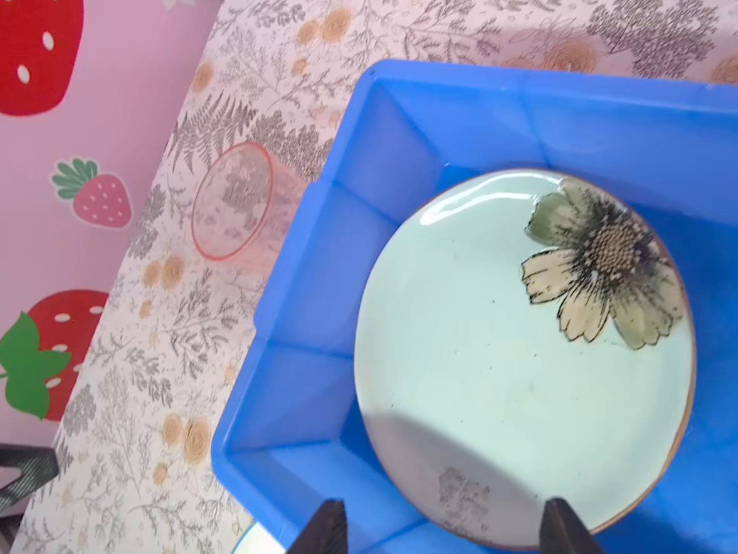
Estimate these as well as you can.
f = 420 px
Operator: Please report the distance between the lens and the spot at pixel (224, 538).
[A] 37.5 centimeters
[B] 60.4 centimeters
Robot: A
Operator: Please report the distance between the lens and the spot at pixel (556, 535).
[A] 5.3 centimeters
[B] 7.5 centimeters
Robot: B
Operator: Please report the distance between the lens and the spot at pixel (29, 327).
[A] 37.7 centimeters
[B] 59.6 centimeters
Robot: B
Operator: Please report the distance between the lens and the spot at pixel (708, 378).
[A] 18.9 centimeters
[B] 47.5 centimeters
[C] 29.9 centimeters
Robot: A
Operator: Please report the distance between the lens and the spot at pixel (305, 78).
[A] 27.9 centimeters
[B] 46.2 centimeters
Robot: B
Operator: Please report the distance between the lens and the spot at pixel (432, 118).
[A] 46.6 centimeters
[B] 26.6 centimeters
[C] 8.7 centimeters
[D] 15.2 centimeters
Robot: B
